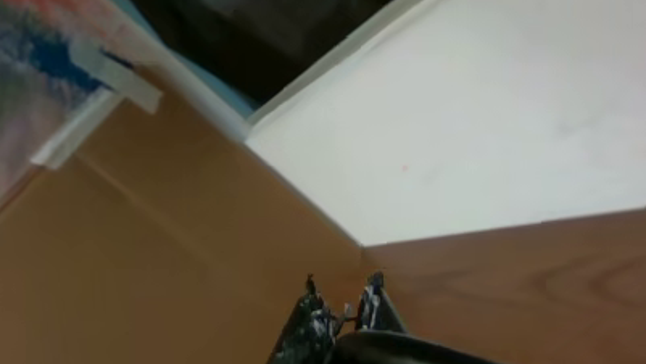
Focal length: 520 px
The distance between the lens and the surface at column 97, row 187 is 94.5 centimetres.
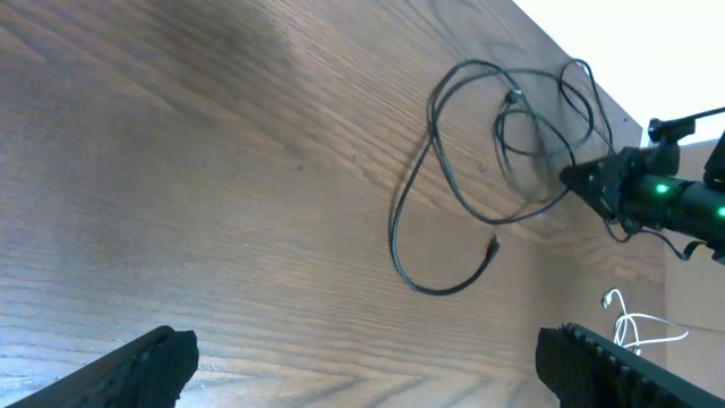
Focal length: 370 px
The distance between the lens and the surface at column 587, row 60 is 62.9 centimetres.
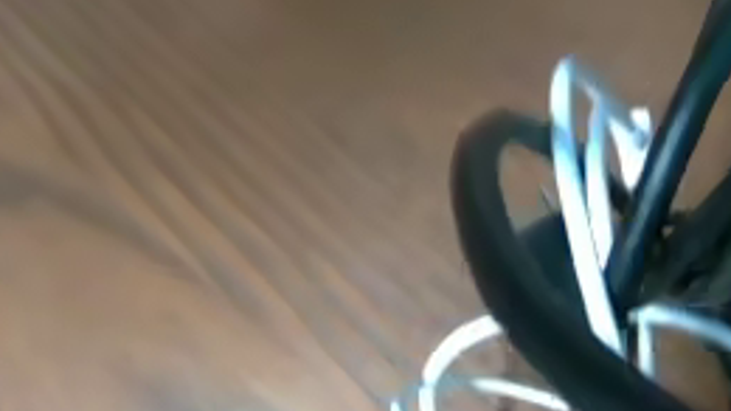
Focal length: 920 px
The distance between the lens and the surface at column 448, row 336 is 25.1 centimetres.
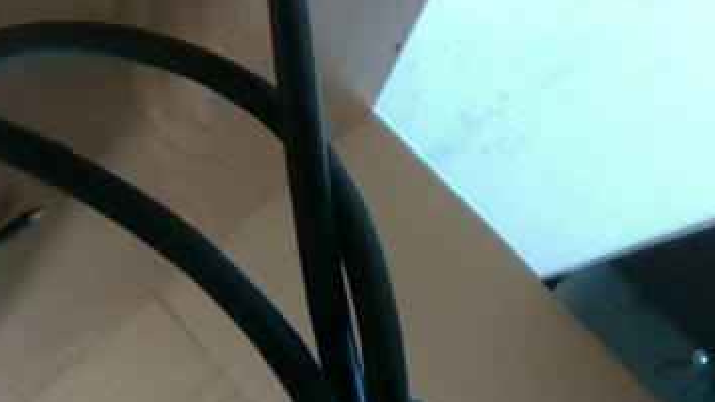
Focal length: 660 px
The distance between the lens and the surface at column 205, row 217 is 75.3 centimetres.
